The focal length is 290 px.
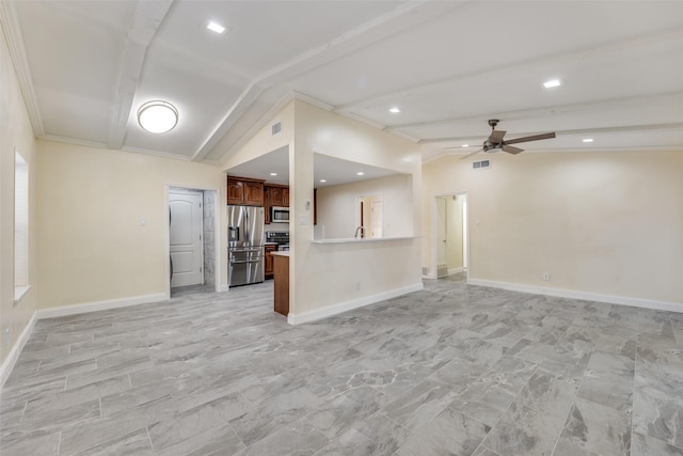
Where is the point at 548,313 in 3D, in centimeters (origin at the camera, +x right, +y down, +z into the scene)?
(315, 130, 439)

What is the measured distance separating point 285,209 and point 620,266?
7018mm

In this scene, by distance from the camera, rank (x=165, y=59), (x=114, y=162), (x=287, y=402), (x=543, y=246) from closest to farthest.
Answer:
(x=287, y=402) → (x=165, y=59) → (x=114, y=162) → (x=543, y=246)

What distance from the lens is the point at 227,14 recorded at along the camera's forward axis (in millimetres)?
2312

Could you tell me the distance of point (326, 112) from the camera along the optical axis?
13.8 feet

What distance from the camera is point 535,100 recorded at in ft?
11.5

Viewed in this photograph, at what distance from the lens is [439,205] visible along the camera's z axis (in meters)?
7.50

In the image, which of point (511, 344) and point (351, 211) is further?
point (351, 211)

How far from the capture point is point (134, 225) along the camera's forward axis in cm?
492

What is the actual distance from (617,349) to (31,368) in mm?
5867

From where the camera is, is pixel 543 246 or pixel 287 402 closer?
pixel 287 402

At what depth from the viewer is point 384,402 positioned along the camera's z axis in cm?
217

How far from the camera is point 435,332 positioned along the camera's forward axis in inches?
141

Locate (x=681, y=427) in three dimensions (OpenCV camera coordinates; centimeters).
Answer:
(225, 132, 191)

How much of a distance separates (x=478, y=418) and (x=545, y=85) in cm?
330

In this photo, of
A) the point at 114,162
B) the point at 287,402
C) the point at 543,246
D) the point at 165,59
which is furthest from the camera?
the point at 543,246

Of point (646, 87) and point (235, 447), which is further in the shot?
point (646, 87)

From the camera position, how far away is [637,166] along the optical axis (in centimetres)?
483

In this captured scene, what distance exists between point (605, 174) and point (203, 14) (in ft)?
21.2

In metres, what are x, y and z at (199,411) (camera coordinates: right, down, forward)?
(-1.02, 1.31, 2.05)

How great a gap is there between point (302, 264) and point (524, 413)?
2.78 m

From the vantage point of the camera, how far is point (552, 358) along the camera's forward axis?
9.50ft

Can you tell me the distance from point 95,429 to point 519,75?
14.9 ft
